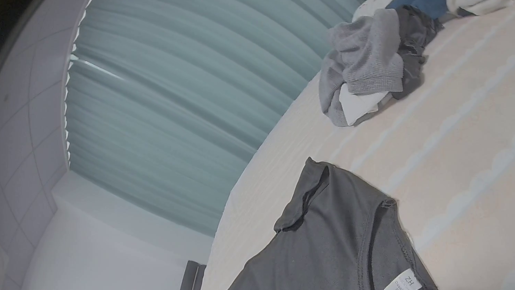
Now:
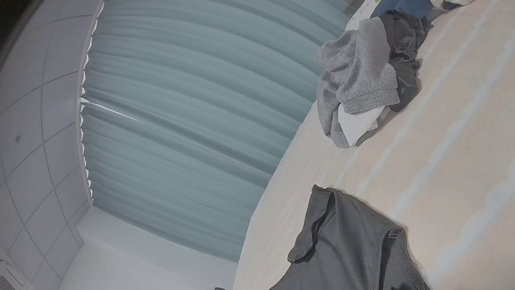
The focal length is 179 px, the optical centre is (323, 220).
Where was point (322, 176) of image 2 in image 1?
[315, 151]
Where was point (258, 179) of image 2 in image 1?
[244, 153]
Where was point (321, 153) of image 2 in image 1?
[316, 130]
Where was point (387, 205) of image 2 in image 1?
[380, 180]
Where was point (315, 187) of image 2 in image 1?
[309, 159]
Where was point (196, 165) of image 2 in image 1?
[180, 132]
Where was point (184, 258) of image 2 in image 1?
[159, 228]
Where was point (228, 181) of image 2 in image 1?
[212, 151]
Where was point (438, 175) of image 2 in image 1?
[430, 158]
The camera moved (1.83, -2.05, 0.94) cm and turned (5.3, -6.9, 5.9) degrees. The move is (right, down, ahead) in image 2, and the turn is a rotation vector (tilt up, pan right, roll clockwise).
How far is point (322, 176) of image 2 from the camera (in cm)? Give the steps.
In image 1: (315, 151)
Lens distortion: small
With the camera's turn undone = (315, 151) rotated by (-5.3, 6.9, -5.9) degrees = (330, 169)
Parallax in x = 330 - 322 = 8 px, too small to triangulate
Estimated depth ~ 40.7 cm
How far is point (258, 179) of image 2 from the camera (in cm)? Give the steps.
In image 1: (244, 153)
Lens distortion: too large to triangulate
Estimated depth ~ 167.5 cm
